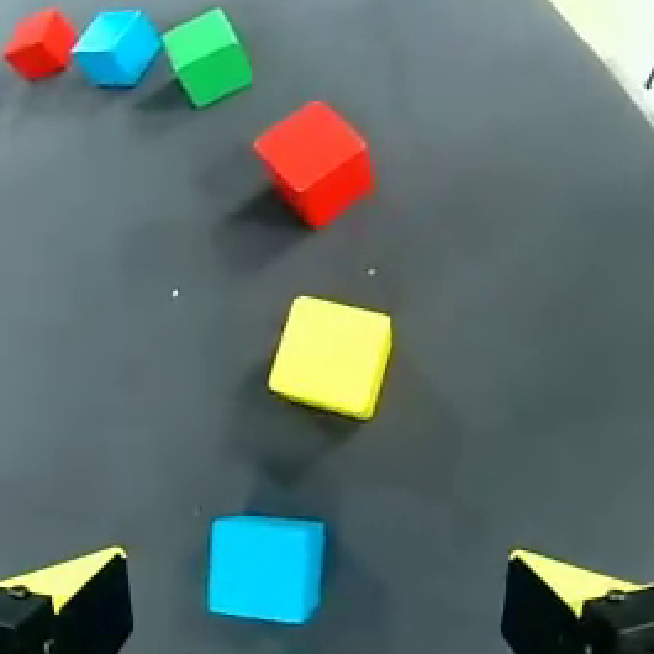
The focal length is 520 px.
Pulling the blue cube seen at (119,43) to centre it in the picture: is the leading edge its left or right side? Answer: Right.
After releasing the bright green cube seen at (206,55), which way in the camera image should the wrist move to get to the yellow cube seen at (331,356), left or right? Answer: Right.
A gripper sweeps horizontally across the image from the right edge to the left edge. Which does it pass first, the blue cube seen at (119,43) or the yellow cube seen at (331,356)? Answer: The yellow cube.
Rejecting the object shown lower in the frame, which of the yellow cube seen at (331,356) or the blue cube seen at (119,43) would be chosen? Answer: The blue cube.
After a left-right mirror of this image, would the bright green cube seen at (206,55) sit in the right or left half? Answer: Right.
If rows were numbered upward starting from the bottom edge, which of the small bright-blue cube seen at (267,561) or the yellow cube seen at (331,356) would be in a lower-numbered row? Answer: The small bright-blue cube.
